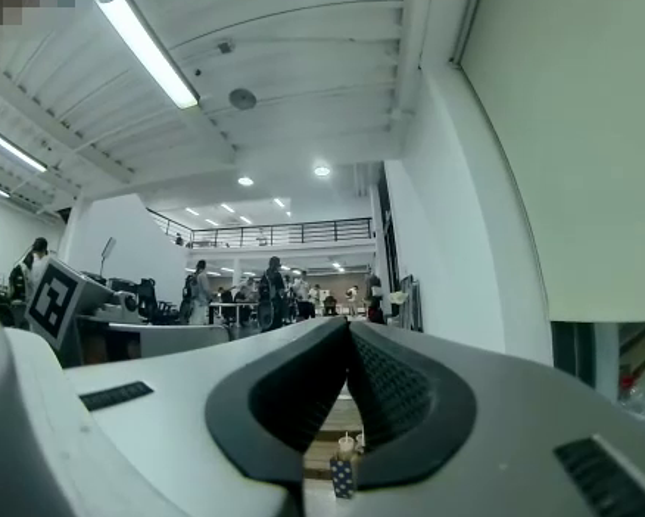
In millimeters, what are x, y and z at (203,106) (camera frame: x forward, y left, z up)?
(1577, 1099, 1280)

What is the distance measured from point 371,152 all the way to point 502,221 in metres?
1.587

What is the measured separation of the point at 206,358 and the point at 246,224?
4.605 m

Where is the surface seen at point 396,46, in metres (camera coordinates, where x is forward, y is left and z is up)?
(1.021, -0.481, 1.419)

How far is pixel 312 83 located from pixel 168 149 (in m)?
1.922

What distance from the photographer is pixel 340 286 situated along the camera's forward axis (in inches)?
163.04

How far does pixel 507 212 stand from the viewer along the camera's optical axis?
72.7cm

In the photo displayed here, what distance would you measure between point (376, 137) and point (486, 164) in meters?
1.481

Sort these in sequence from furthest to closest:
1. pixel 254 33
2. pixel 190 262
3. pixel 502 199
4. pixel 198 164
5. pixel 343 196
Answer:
pixel 190 262
pixel 343 196
pixel 198 164
pixel 254 33
pixel 502 199

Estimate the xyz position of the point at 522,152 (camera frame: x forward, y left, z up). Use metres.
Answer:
(0.620, -0.809, 0.396)

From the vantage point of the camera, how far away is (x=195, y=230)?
4533 millimetres

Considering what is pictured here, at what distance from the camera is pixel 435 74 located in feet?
2.907

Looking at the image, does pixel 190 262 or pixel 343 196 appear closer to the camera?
pixel 343 196

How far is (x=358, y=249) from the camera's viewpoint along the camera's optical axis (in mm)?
3951

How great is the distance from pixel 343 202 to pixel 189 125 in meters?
2.674

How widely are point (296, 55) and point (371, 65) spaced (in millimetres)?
556

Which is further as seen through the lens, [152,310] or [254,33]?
[152,310]

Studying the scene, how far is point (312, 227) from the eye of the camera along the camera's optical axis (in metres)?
4.278

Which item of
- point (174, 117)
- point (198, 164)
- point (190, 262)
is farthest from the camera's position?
point (190, 262)

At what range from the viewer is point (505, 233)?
0.721 meters

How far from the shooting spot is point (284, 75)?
1.308 metres

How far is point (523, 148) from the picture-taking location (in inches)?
23.69

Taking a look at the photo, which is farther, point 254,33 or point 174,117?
point 174,117
